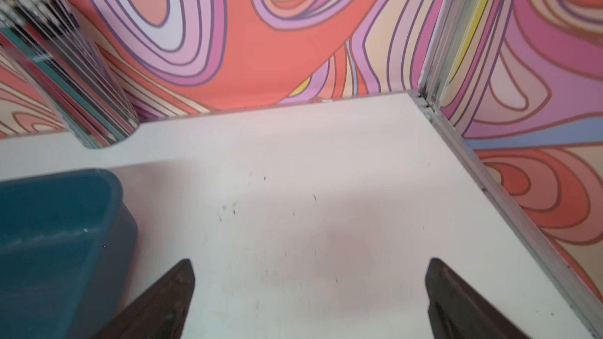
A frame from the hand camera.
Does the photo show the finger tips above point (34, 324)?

yes

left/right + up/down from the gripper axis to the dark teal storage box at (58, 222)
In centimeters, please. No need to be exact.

left 27; down 10

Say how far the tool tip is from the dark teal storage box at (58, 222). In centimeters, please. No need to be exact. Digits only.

32

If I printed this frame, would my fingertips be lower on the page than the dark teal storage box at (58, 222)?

yes

